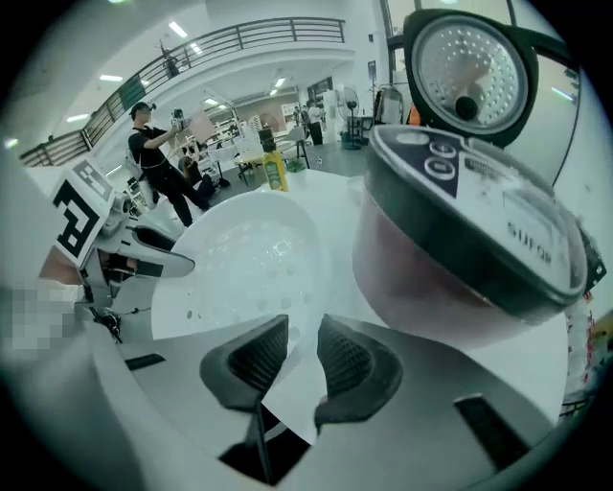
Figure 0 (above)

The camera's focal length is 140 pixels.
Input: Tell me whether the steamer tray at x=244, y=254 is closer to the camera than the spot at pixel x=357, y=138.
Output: yep
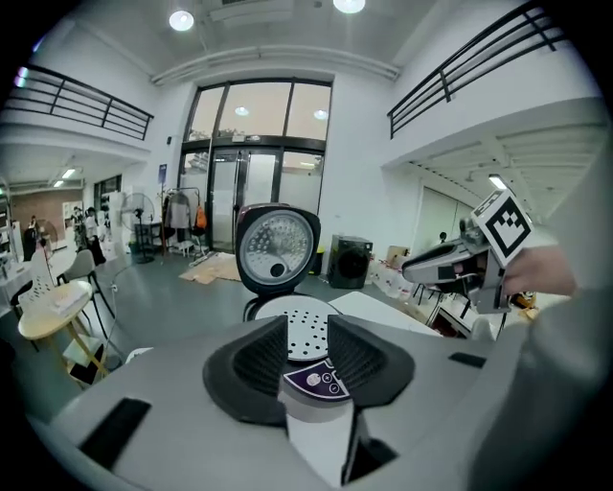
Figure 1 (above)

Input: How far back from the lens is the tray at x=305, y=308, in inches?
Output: 16.0 in
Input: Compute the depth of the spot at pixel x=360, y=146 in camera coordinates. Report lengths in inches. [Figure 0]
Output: 122.7 in
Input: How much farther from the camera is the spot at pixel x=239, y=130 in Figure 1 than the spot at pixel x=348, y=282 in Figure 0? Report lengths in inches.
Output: 91.4 in
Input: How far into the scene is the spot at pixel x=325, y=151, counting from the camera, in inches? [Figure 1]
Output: 106.8 in
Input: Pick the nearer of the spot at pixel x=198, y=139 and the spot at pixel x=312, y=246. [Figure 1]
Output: the spot at pixel x=312, y=246
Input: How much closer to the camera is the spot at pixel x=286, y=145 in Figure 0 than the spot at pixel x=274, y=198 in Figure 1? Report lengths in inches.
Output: 76.1 in
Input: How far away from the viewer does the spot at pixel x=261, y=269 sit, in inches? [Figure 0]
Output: 6.5 in
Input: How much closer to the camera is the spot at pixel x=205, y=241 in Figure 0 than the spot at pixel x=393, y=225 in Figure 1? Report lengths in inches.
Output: 108.5 in
